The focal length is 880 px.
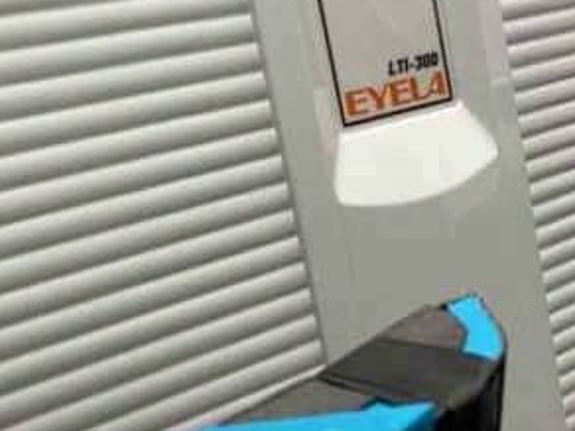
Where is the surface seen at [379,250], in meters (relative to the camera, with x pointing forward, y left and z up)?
(0.244, -0.025, -0.010)

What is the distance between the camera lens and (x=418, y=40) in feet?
0.823

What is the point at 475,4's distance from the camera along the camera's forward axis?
258 millimetres

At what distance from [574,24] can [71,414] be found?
19.2 cm

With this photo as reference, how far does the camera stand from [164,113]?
213mm

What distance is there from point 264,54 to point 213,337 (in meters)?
0.073

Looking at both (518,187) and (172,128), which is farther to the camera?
(518,187)

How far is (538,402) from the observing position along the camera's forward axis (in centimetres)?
27.7

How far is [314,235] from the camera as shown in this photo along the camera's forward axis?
0.234 meters

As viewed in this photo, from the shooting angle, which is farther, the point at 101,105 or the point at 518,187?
the point at 518,187

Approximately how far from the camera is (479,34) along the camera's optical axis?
25.9cm

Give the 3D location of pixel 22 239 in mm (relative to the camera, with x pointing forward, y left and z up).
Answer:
(200, 58, -5)

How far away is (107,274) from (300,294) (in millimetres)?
52

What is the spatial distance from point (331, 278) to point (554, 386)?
9.4cm

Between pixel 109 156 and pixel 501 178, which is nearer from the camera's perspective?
pixel 109 156

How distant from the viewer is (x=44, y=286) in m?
0.203

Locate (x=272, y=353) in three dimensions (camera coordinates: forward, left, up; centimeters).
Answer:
(23.1, 0.4, -3.6)

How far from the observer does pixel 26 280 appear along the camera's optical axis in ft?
0.659

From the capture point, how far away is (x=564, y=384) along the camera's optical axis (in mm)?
285

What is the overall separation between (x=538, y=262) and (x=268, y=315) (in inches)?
3.77

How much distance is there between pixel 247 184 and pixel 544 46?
4.42 inches
